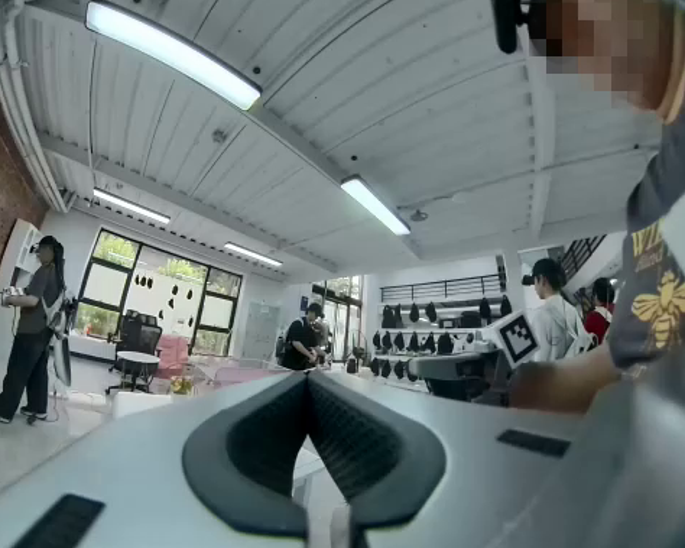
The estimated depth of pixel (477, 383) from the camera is 0.3 m.
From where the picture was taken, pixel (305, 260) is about 4.5 m away.
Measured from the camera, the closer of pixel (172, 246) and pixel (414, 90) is pixel (414, 90).
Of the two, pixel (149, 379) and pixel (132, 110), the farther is pixel (149, 379).
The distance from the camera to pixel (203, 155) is 1.9 m.
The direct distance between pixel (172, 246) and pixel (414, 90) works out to 5.3 m.
